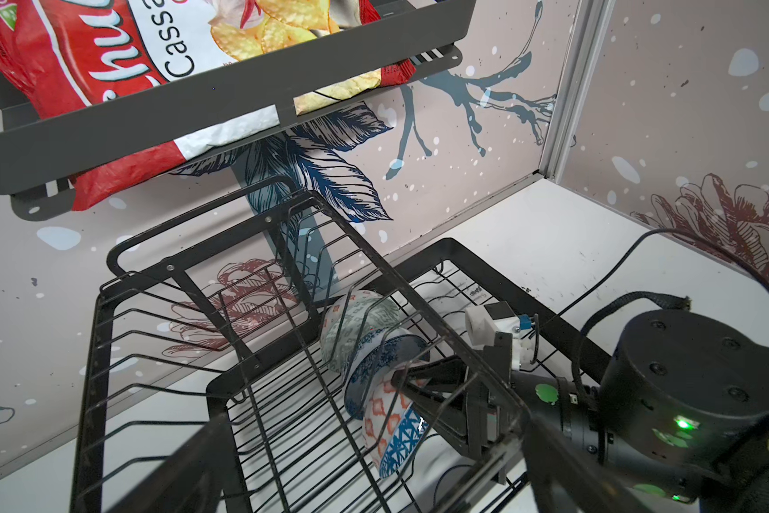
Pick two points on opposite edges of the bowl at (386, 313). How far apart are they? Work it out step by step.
Physical size ≈ 9.9 cm
Opposite edges: (321, 352), (383, 298)
Size in the image = √((383 − 321)² + (352 − 298)²) = 82 px
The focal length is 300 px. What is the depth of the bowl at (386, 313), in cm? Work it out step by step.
Depth = focal length × physical size / size in the image = 300 × 9.9 / 82 = 36.2 cm
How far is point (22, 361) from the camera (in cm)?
38.8
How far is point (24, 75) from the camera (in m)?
0.197
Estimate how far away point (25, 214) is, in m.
0.207
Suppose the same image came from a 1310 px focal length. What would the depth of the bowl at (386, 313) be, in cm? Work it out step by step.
Depth = focal length × physical size / size in the image = 1310 × 9.9 / 82 = 158.2 cm
